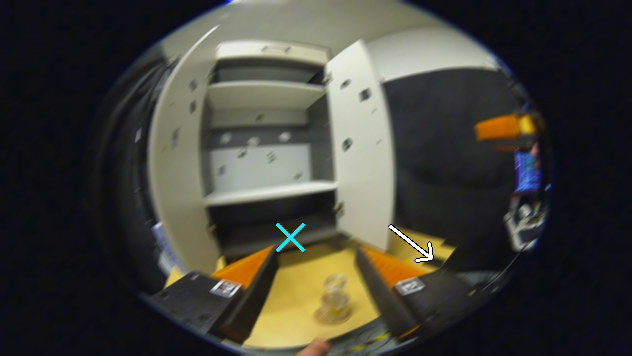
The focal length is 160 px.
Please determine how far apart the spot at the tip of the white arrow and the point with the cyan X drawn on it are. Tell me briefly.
It comes to 54.4 cm.
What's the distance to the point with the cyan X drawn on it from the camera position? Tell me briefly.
54.9 cm from the camera.
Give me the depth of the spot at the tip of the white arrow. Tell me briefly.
About 38.3 cm.
